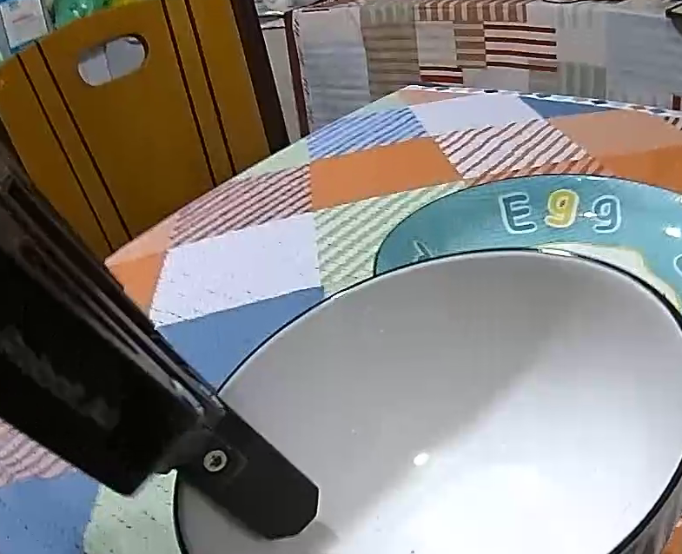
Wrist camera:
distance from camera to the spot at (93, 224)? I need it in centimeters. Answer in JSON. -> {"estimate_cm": 73.1}
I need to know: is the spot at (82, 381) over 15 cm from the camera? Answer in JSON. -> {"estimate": false}
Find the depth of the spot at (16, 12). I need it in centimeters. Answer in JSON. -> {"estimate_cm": 121.9}
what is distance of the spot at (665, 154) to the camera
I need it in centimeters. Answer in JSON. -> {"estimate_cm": 52.8}
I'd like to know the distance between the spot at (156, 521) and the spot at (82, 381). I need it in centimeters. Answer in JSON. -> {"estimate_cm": 21.4}
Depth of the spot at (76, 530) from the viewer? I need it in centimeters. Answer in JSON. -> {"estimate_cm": 27.6}
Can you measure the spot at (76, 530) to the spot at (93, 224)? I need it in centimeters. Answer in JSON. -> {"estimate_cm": 51.8}
